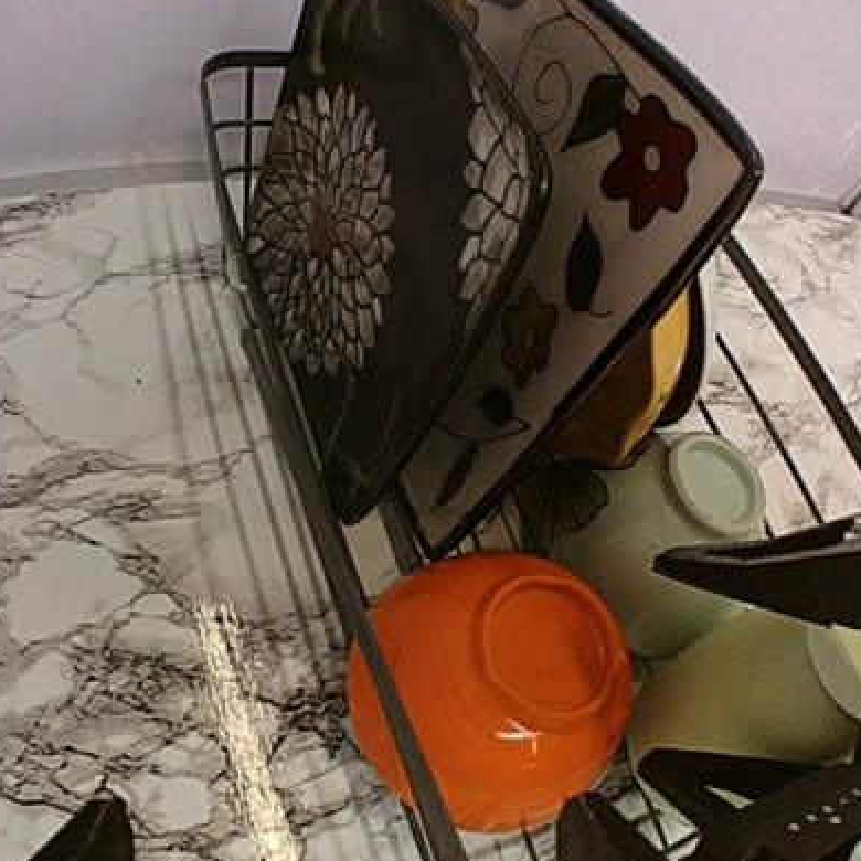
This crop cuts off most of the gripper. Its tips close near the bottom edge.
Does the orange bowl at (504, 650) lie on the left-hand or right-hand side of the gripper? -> right
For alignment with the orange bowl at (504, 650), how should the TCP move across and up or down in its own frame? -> right 5.5 centimetres and down 7.4 centimetres
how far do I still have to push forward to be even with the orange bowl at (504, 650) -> approx. 13.1 centimetres
